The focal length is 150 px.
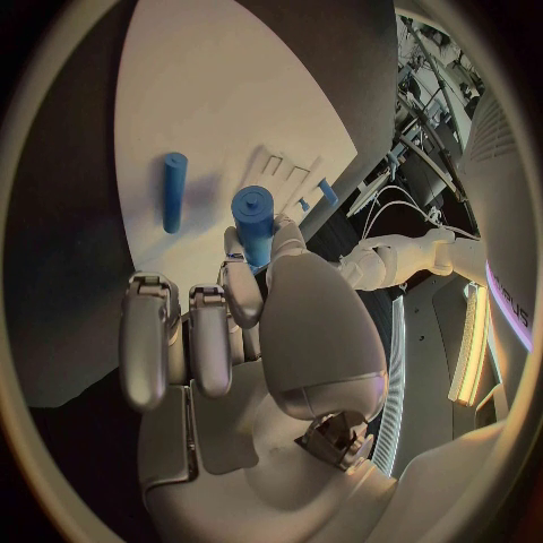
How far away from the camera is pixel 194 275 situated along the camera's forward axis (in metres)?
0.222

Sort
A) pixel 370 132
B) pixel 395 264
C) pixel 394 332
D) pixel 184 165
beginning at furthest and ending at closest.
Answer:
1. pixel 394 332
2. pixel 395 264
3. pixel 370 132
4. pixel 184 165

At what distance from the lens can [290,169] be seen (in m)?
0.146

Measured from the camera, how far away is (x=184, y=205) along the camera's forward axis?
115 mm

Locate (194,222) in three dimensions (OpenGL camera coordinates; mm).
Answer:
(-73, 39, -139)

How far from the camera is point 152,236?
0.365 feet

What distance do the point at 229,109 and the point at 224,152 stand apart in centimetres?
2.9

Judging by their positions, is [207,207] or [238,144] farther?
[207,207]

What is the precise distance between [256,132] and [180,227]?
0.098 metres

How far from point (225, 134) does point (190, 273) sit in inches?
6.57

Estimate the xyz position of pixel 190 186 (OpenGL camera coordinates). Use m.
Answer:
(-0.061, 0.054, -0.105)

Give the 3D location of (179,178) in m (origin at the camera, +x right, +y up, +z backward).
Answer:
(-0.054, 0.045, -0.077)

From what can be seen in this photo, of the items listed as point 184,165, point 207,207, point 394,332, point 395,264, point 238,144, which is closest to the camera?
point 184,165

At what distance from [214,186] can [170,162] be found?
55mm

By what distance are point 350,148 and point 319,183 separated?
91 mm

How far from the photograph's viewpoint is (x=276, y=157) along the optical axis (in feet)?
0.417

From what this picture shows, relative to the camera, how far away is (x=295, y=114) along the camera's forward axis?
0.366ft

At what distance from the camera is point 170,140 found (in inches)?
2.67

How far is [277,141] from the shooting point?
127 millimetres

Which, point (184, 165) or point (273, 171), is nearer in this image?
point (184, 165)

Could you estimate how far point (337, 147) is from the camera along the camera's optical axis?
20.3 cm

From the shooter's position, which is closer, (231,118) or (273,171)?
(231,118)
